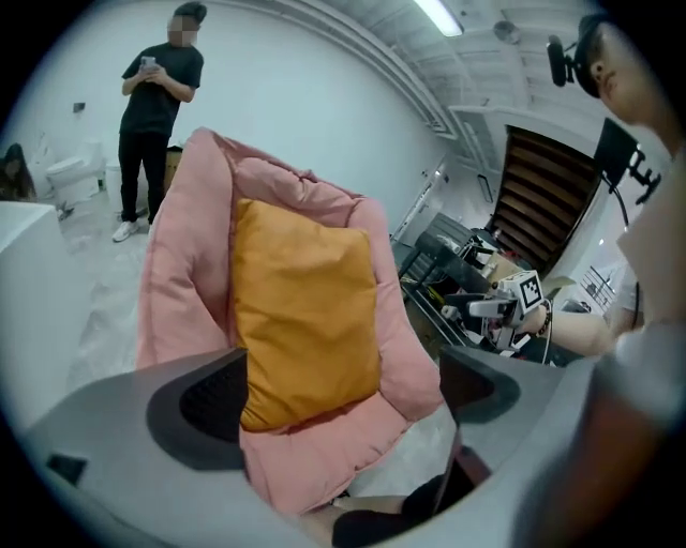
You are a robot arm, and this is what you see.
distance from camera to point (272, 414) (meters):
0.229
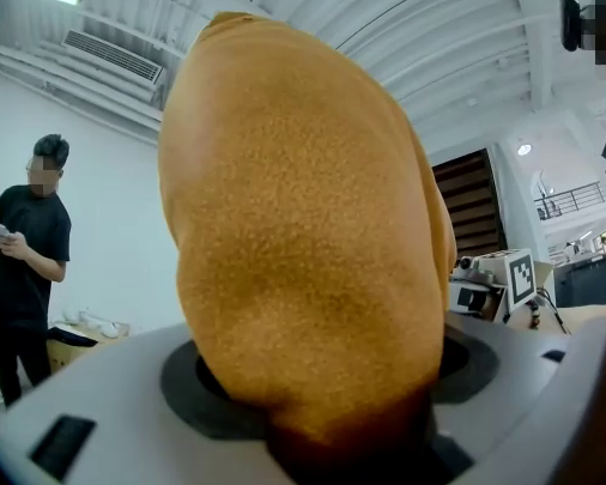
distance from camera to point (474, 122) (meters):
1.076
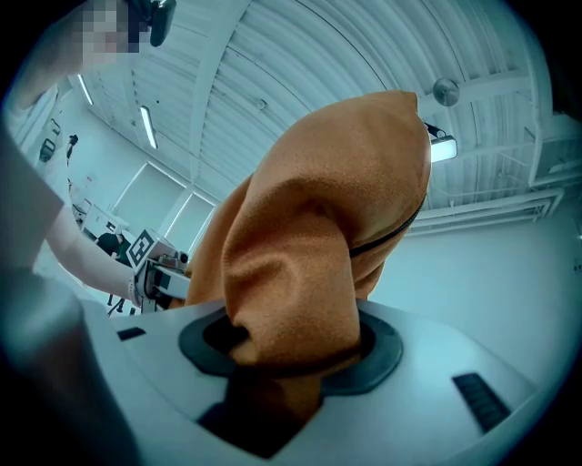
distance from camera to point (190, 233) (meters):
3.400
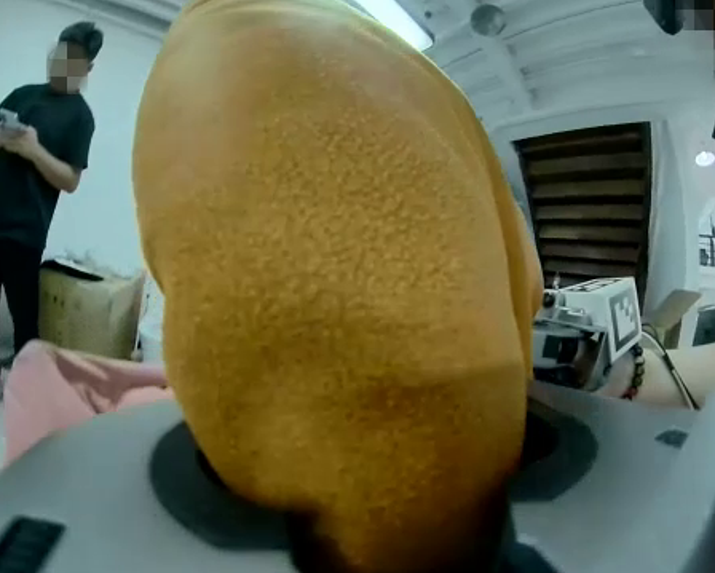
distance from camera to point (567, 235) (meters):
2.134
